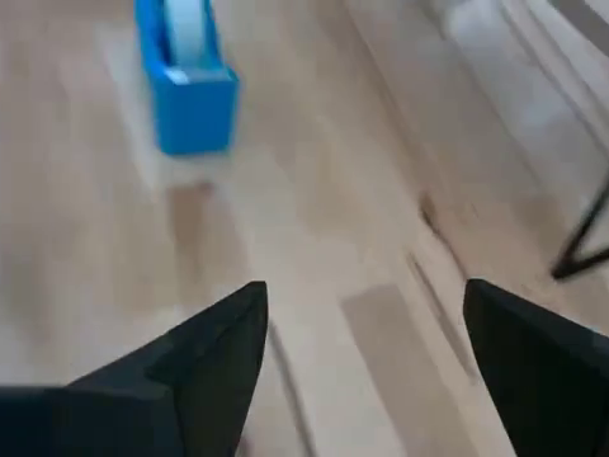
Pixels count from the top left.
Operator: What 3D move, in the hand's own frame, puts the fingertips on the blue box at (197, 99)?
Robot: 88mm to the left / 42mm up / 143mm forward.
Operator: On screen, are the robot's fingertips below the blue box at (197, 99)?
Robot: Yes.
